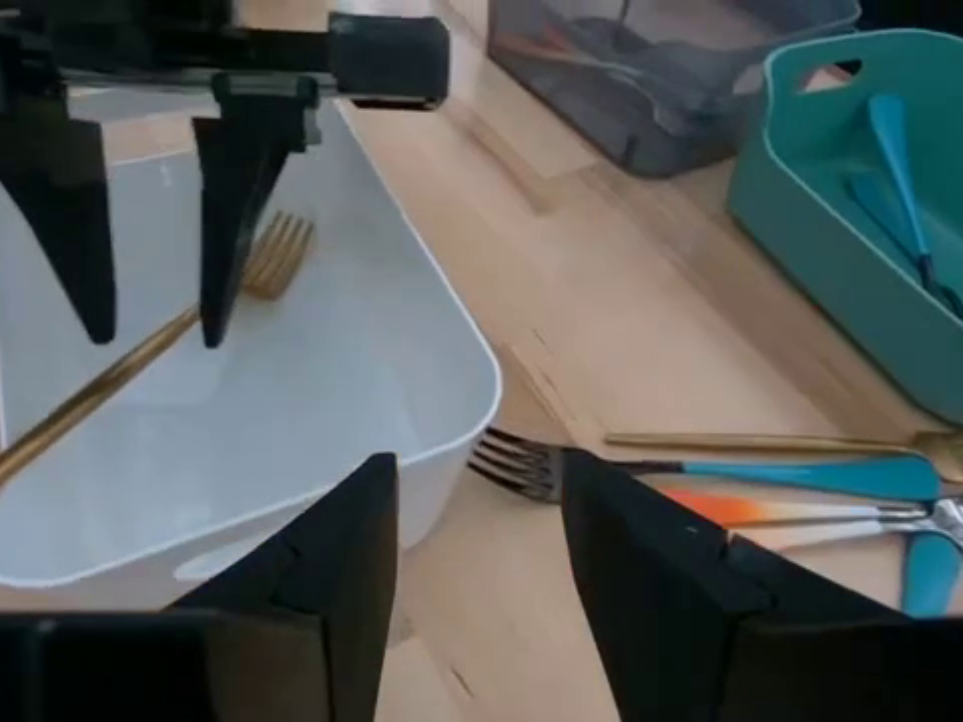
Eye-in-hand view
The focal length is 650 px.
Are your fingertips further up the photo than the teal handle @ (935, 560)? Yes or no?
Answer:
Yes
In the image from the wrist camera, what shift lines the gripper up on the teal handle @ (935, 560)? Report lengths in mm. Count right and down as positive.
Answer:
[181, 100]
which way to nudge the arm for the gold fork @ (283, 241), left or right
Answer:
left
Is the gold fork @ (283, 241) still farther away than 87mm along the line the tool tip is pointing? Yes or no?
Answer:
Yes
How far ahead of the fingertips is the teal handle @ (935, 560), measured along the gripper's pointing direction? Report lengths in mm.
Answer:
108
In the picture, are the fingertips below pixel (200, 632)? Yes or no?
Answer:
No
